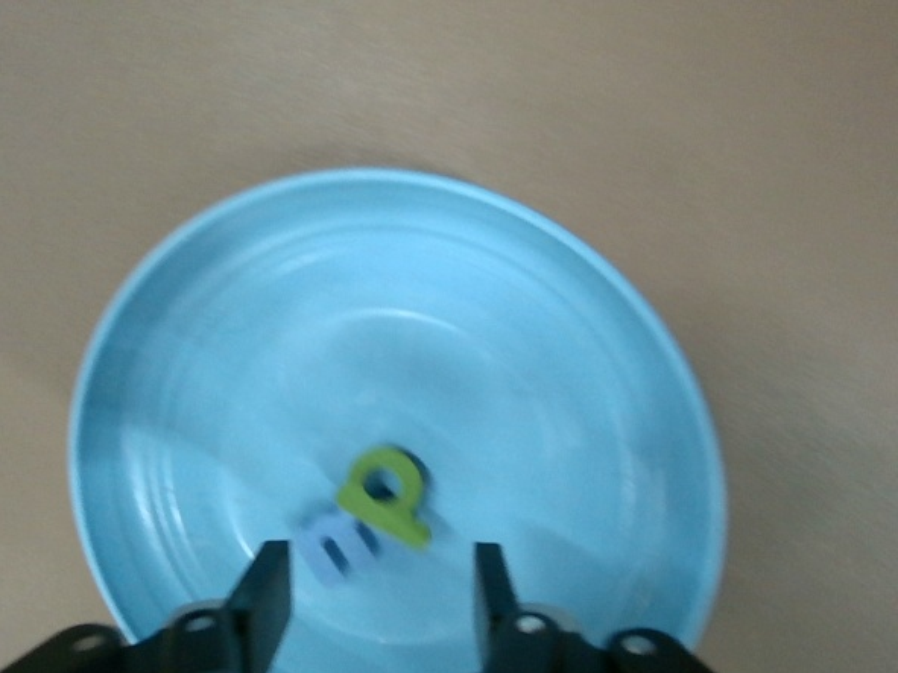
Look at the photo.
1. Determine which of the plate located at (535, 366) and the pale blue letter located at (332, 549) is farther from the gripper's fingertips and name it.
plate
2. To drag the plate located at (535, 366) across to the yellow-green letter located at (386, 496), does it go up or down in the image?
down
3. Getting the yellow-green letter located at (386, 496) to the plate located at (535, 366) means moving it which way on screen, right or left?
right
